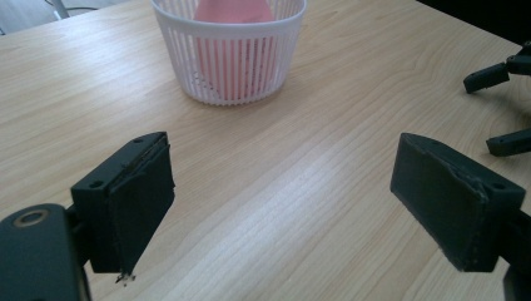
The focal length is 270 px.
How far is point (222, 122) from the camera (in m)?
0.281
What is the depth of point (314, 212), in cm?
22.8
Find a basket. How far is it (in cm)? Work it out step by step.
Position in the image: (232, 69)
Opposite edges: (169, 52), (292, 52)
Size in the image = 292 - 169 = 123 px
Real size ≈ 11.8 cm
Depth = focal length * real size / size in the image = 270 * 11.8 / 123 = 25.9 cm
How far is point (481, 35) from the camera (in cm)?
41.7
